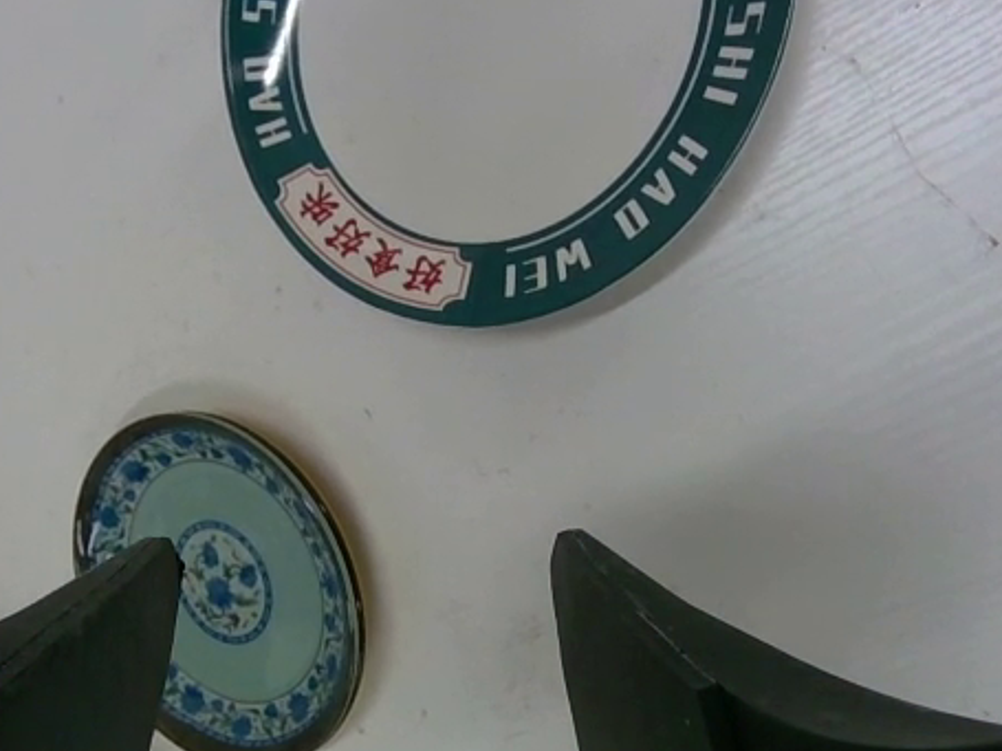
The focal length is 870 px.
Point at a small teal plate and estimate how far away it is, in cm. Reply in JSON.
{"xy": [223, 586], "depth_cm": 36.0}
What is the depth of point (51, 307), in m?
0.392
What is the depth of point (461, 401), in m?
0.297
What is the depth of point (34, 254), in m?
0.391
